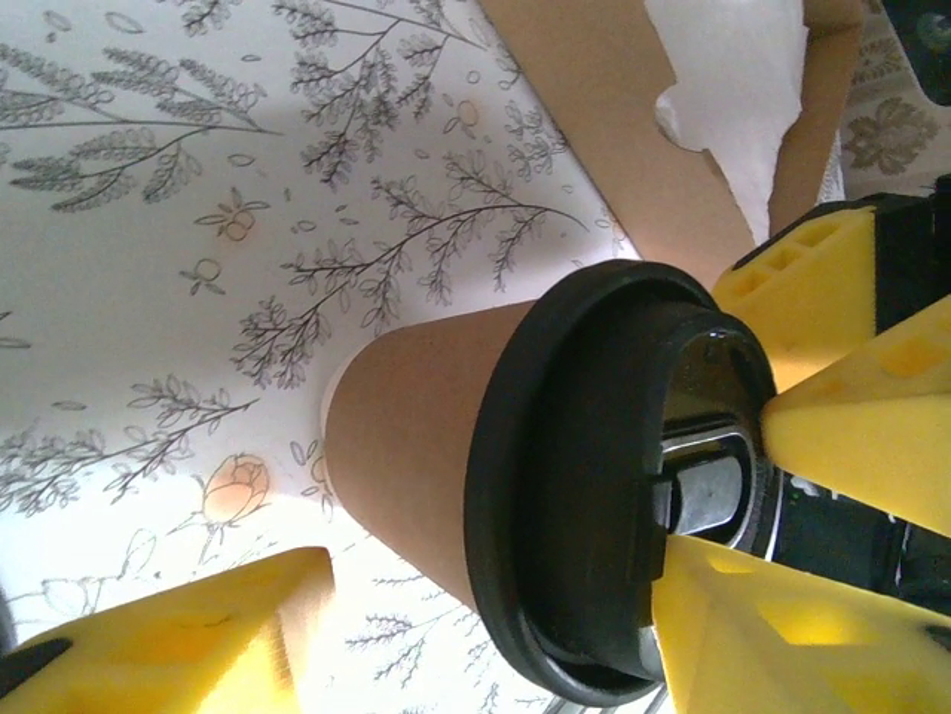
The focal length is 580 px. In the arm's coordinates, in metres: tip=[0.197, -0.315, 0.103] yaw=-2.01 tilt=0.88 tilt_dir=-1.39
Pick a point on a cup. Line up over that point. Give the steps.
Cup: at (431, 432)
Going straight down, the gripper lands at: (491, 569)
Gap right in the image: about 0.006 m, after correcting for the viewing angle (in raw pixels, the point is left of the landing spot)
Gap up in the image: about 0.020 m
Image right, in the arm's axes = (cos(yaw), sin(yaw)) = (cos(-2.01), sin(-2.01)) = (-0.425, -0.905)
Image up, in the arm's axes = (-sin(yaw), cos(yaw)) = (0.905, -0.425)
Move = gap right * image right + gap up * image up = 0.006 * (-0.425, -0.905) + 0.020 * (0.905, -0.425) = (0.016, -0.014) m
Goal = tip + move = (0.197, -0.315) + (0.016, -0.014) = (0.213, -0.329) m
Length of the move = sqrt(0.016^2 + (-0.014)^2) = 0.021 m
Already lined up (within 0.02 m)? 0.021 >= 0.02, so no
